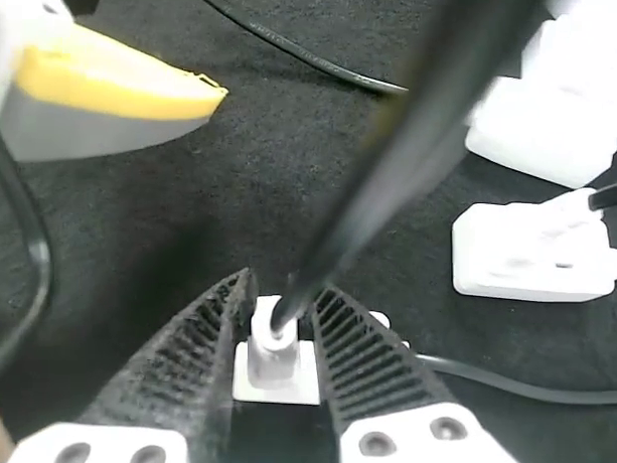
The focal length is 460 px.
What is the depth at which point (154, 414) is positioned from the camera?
3.21 inches

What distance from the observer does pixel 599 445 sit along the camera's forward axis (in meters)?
0.15

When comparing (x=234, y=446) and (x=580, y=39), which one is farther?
(x=580, y=39)

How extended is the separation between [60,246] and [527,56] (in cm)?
20.1

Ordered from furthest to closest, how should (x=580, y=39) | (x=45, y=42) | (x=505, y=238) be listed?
1. (x=580, y=39)
2. (x=505, y=238)
3. (x=45, y=42)

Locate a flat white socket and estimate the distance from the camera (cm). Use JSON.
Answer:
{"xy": [528, 254], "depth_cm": 14.2}

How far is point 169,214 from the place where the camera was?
0.563ft

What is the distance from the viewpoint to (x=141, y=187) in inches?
6.87

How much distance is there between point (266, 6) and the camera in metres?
0.20

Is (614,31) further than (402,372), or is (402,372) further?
(614,31)

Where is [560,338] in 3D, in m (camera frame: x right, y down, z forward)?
(0.089, 0.038, 0.164)

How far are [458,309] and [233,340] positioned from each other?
0.09 m

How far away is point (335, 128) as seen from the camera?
0.18 m

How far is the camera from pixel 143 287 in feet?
0.54

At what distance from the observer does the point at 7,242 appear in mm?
166

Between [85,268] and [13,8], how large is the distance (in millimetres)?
108

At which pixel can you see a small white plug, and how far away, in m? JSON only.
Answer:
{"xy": [276, 370], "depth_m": 0.124}

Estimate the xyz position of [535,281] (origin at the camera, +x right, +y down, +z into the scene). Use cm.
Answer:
(7.4, 1.6, 15.1)
